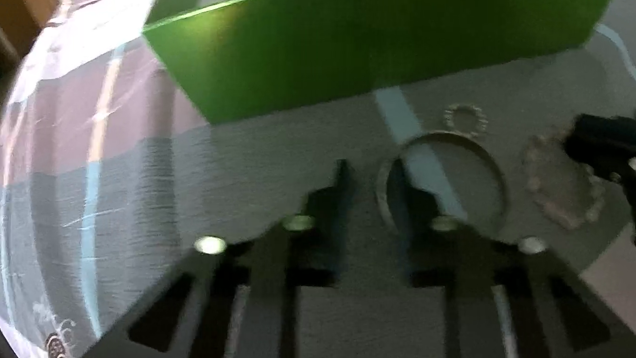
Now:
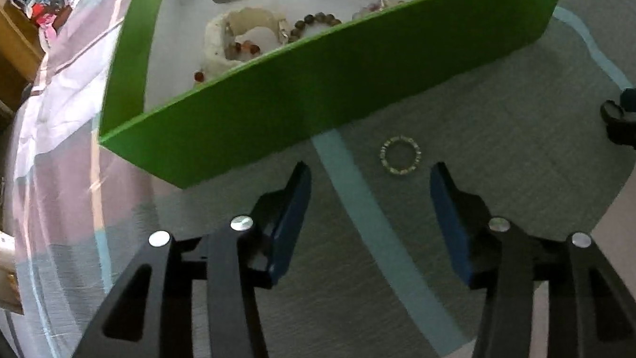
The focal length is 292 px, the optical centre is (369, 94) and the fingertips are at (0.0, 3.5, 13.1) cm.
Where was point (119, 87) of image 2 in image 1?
out of view
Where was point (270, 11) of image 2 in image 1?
out of view
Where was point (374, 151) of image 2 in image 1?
[438, 114]
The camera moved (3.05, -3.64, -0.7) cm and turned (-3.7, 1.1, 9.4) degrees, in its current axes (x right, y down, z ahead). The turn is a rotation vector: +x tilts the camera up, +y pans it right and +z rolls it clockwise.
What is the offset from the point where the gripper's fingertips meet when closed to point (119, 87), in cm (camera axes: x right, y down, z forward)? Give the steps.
In image 1: out of view, so can't triangulate
Depth ≈ 11.8 cm
Right of the camera ≈ -14.0 cm
Down from the camera ≈ -0.4 cm
From the fingertips = (right, down, depth) − fingertips = (-14.0, -0.4, 11.8) − (0.0, 3.5, 13.1) = (-14.0, -3.9, -1.3) cm
Between the fingers? no
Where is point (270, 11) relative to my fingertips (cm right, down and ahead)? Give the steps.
In image 1: out of view, so can't triangulate
Depth ≈ 19.4 cm
Right of the camera ≈ -7.0 cm
Down from the camera ≈ -5.9 cm
From the fingertips = (right, down, depth) − fingertips = (-7.0, -5.9, 19.4) − (0.0, 3.5, 13.1) = (-7.0, -9.4, 6.3) cm
Between the fingers? no
